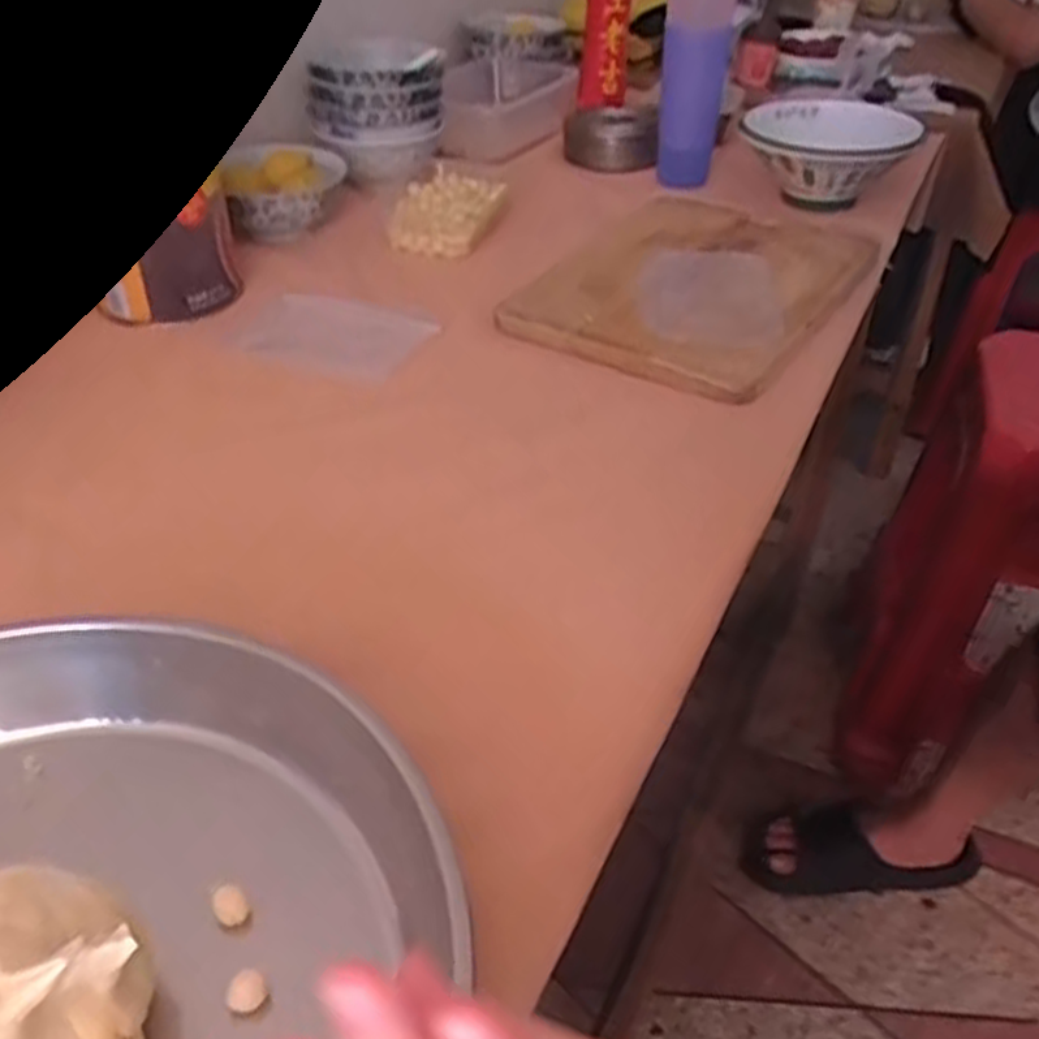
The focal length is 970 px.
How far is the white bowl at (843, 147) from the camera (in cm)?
100.7
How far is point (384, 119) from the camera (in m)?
0.989
